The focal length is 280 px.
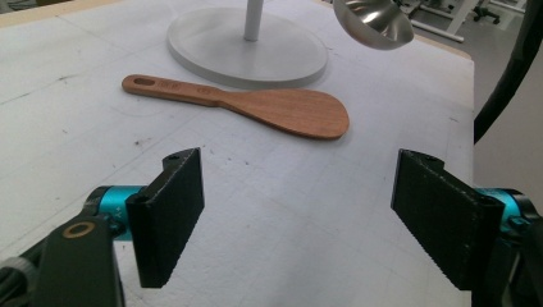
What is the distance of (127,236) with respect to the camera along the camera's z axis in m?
0.07

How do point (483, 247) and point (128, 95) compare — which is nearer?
point (483, 247)

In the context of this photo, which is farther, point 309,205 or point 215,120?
point 215,120

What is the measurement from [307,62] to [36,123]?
11.04 inches

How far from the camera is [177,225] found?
83 millimetres

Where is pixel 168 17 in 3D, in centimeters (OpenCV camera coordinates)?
(-14.8, -19.5, 39.5)

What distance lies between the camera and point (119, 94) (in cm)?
26.2

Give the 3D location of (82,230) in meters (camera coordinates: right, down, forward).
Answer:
(-0.042, 0.017, 0.062)

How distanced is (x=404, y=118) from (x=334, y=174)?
0.14 m

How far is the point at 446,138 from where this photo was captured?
301 mm

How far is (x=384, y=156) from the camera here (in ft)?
0.86

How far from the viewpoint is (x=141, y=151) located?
0.22 meters

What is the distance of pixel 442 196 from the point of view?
8.0 centimetres

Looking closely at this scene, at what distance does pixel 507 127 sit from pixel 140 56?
6.508 ft

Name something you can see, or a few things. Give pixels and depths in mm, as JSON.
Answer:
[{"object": "white mat", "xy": [275, 216], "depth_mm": 197}, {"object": "paddle", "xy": [256, 106], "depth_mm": 272}]

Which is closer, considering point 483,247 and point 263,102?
point 483,247

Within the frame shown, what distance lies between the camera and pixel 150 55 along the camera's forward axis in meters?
0.32

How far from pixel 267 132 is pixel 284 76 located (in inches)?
3.50
